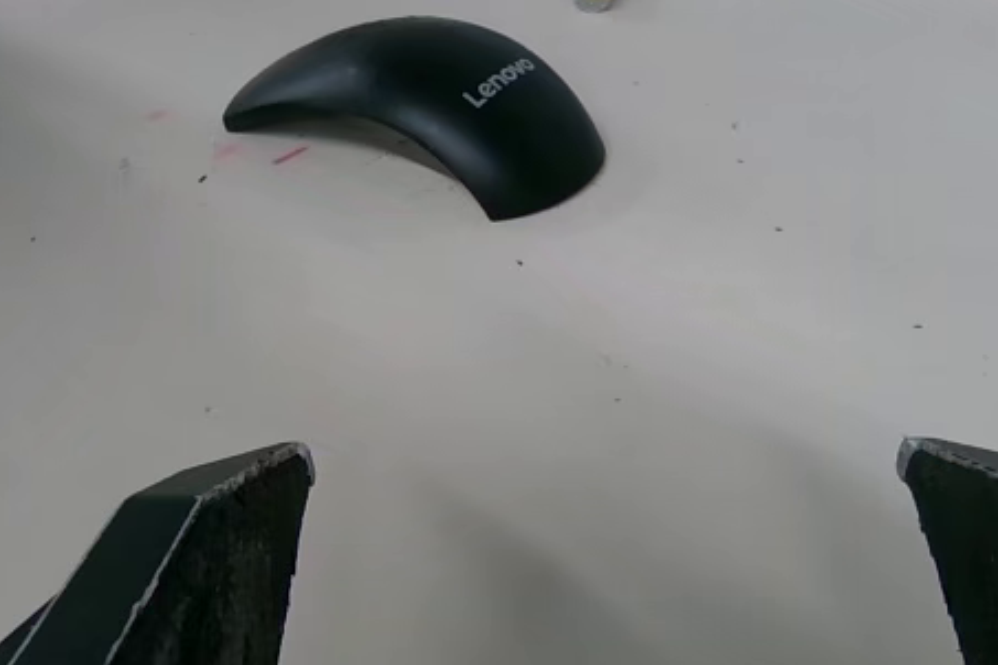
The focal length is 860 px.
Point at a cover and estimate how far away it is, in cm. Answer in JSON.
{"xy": [426, 104], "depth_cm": 21.3}
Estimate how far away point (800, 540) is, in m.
0.143
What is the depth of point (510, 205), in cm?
20.9
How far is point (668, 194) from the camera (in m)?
0.218
